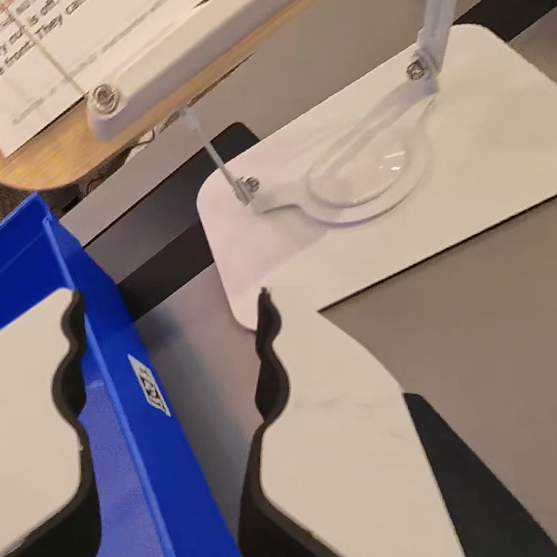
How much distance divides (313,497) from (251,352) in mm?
257

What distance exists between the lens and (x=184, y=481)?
241 mm

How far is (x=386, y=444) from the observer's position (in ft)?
0.27

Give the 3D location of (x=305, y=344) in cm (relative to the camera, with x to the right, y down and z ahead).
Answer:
(0.5, 1.4, 10.5)

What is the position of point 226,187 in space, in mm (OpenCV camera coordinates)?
(-46, -70, 409)

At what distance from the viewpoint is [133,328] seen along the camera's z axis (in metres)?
0.36

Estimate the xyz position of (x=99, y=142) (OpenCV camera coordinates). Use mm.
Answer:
(-83, -61, 222)

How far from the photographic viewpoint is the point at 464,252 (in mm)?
312

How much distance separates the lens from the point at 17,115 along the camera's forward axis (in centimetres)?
21.5

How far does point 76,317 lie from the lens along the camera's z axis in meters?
0.11

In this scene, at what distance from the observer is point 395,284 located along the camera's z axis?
31.6cm

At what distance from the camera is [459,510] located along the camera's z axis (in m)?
0.07

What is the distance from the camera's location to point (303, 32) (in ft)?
1.57
